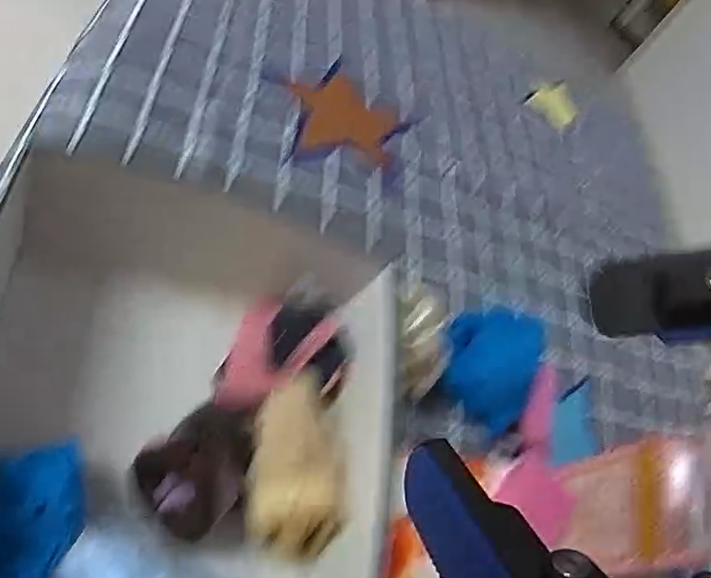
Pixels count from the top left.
[request] In three-dimensional space, how far apart are pixel (527, 171) and pixel (114, 325)?
[reply] around 47.0 centimeters
[request] From where this photo was taken, how far away is pixel (50, 376)?
[reply] around 27.1 centimeters
[request] farther from camera: pixel (527, 171) than pixel (419, 186)?
[reply] yep
[request] Given pixel (605, 388) and pixel (71, 8), return the one closer to the camera.
[reply] pixel (605, 388)
[request] When you look at this picture and think about how far things are from the camera, which would you say is nearer, pixel (114, 325) or pixel (626, 363)?
[reply] pixel (114, 325)
[request] Find the real distance, not the image one, between pixel (626, 363) and pixel (419, 186).
[reply] around 28.7 centimeters
